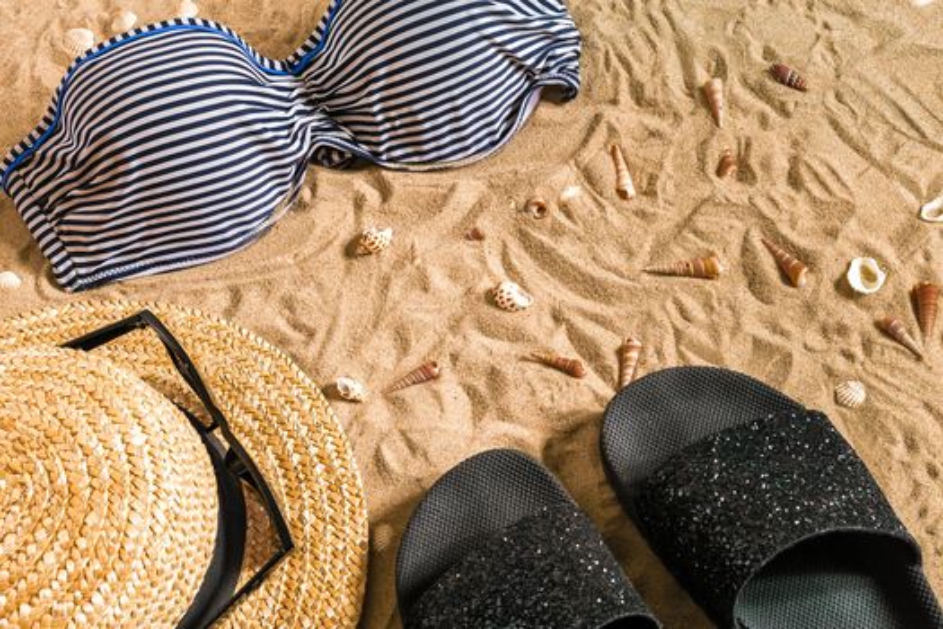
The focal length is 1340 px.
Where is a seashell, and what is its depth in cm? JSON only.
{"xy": [692, 268], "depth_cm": 68.0}
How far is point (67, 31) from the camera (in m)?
0.820
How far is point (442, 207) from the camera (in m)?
0.716
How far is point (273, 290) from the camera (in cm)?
69.7
